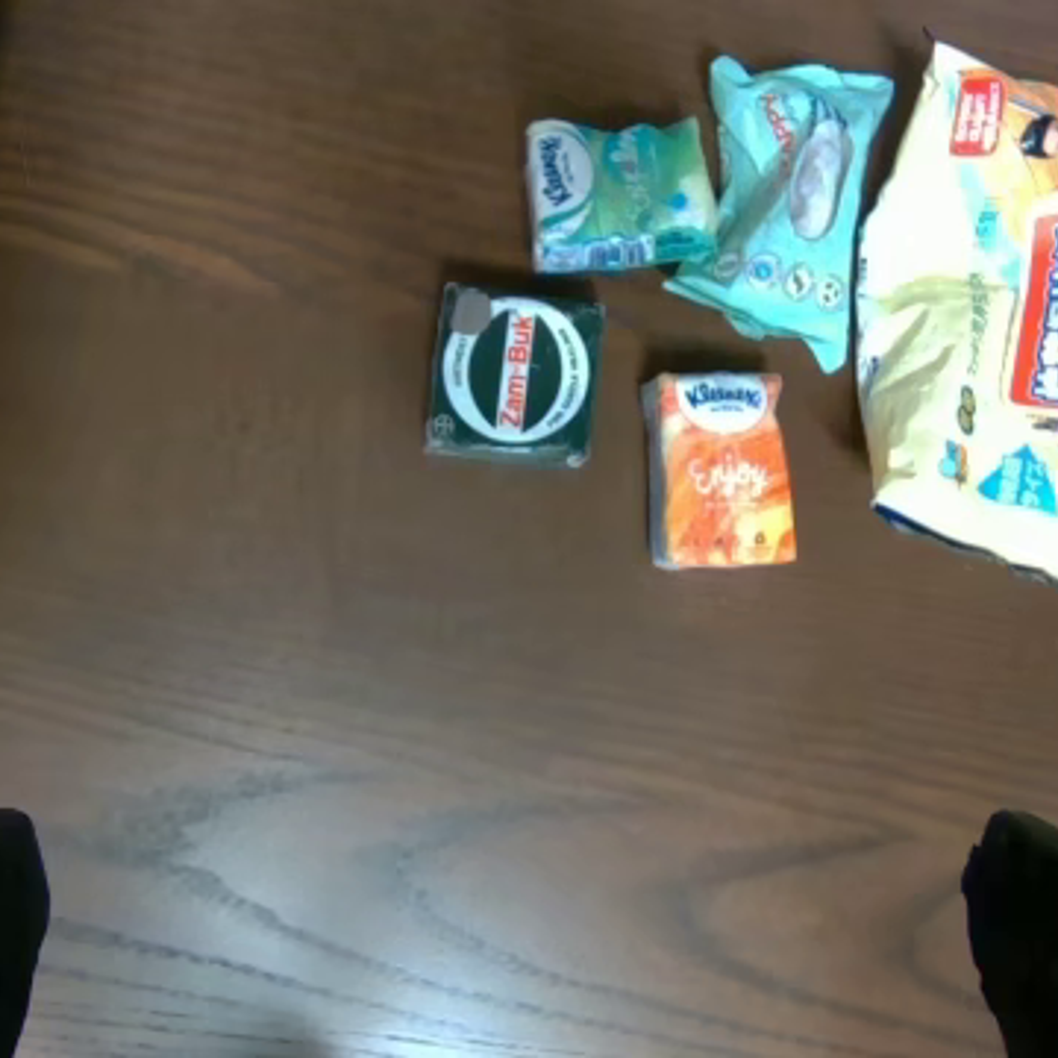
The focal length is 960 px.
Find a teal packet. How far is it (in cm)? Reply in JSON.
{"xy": [800, 116], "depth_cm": 36.9}
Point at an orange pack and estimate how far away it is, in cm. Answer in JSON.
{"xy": [715, 442], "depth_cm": 35.9}
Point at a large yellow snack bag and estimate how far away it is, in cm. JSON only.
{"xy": [1015, 233], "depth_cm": 38.2}
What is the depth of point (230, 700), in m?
0.37
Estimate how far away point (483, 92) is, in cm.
39.6
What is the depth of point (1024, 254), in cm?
38.5
